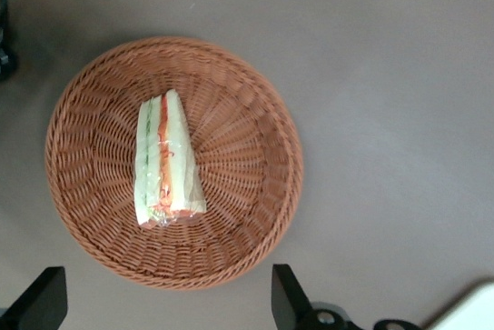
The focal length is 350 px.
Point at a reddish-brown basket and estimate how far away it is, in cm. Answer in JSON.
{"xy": [242, 229], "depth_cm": 44.0}
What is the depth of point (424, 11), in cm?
38.6
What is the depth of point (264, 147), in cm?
42.1
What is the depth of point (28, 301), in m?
0.12
